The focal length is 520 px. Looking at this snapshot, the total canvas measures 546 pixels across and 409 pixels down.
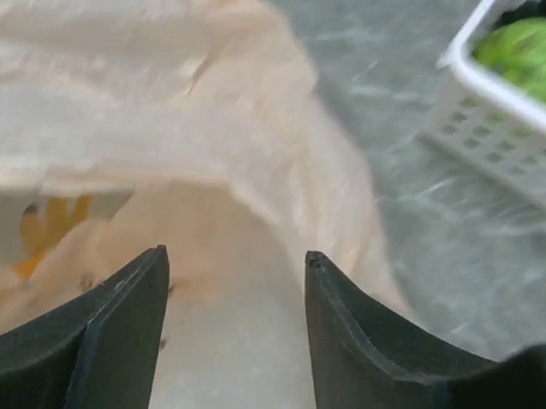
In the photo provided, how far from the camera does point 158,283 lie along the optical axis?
0.445 feet

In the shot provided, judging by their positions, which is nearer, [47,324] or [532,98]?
[47,324]

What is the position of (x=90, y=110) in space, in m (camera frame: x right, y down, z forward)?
(-0.063, -0.033, 0.175)

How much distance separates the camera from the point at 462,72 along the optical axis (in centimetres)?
24.6

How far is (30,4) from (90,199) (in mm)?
137

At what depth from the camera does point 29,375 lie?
0.060 meters

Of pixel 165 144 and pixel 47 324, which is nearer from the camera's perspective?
pixel 47 324

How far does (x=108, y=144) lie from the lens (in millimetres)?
164

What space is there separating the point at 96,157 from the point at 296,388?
0.561 ft

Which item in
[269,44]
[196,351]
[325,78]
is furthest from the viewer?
[325,78]

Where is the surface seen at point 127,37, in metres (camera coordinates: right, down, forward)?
(-0.059, -0.067, 0.203)

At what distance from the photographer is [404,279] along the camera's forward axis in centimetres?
29.6

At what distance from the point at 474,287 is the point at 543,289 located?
39mm

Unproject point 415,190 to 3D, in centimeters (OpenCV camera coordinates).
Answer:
(8.6, -0.8, 31.6)

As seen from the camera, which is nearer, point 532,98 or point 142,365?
point 142,365

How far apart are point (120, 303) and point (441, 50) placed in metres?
0.317

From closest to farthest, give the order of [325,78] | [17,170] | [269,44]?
[17,170]
[269,44]
[325,78]

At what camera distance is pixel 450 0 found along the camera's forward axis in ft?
1.211

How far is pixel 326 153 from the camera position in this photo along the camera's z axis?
206 mm

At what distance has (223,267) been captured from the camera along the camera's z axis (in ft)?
0.924

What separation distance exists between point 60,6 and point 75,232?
139mm

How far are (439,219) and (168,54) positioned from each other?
18.6 cm

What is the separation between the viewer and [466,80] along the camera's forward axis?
0.246 m
